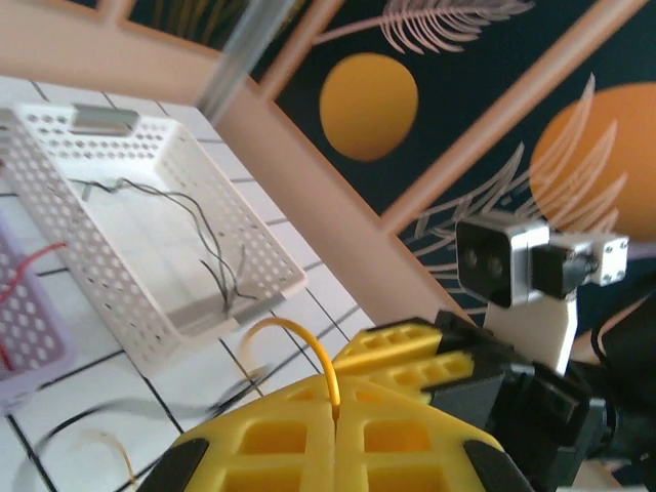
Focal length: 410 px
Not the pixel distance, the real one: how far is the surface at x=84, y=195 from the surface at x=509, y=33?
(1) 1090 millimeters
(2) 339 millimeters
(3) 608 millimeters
(3) 608 millimeters
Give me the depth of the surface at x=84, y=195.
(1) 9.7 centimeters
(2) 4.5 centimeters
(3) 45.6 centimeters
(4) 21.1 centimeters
(3) 45.6 centimeters
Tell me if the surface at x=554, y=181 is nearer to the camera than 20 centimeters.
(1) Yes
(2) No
(2) No
